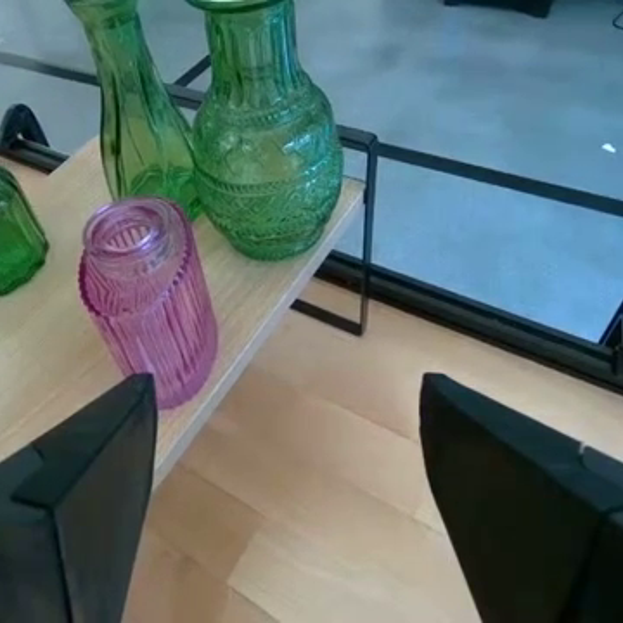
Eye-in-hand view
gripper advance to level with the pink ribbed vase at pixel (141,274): 4 in
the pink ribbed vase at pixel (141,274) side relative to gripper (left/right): left
